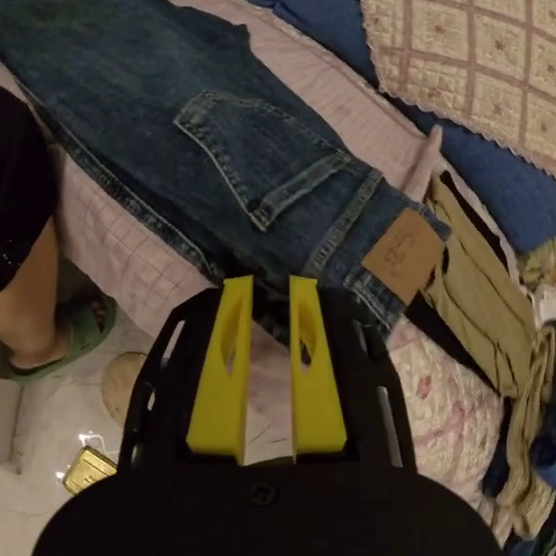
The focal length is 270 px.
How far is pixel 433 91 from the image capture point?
638 mm

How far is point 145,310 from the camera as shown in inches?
14.81

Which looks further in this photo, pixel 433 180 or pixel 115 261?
pixel 433 180

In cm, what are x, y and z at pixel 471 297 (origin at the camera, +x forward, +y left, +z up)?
(47.9, -39.9, -3.8)

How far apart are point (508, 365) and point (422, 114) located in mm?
770

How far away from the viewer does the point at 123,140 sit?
31.7cm

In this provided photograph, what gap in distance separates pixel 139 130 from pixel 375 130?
58.0 cm

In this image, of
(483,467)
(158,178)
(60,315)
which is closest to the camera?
(158,178)

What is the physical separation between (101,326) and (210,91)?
0.849 meters

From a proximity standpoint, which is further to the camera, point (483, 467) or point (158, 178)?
point (483, 467)

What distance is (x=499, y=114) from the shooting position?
589 mm

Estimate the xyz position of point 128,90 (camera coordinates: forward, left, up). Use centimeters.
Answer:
(34.4, 24.4, 30.4)

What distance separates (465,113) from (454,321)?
660mm

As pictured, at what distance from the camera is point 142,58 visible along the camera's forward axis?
37.6cm

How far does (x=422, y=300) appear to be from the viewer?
1.496ft

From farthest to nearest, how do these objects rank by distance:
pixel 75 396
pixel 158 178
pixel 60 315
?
pixel 75 396 → pixel 60 315 → pixel 158 178

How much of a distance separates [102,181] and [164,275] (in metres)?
0.149

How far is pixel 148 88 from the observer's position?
1.181ft

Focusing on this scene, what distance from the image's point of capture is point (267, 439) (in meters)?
1.025

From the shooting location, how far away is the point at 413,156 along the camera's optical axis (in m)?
0.655

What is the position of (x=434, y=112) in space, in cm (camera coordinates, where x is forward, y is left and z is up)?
(68.0, -48.7, 52.0)

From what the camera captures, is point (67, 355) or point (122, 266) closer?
point (122, 266)

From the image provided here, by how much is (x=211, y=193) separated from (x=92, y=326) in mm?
765
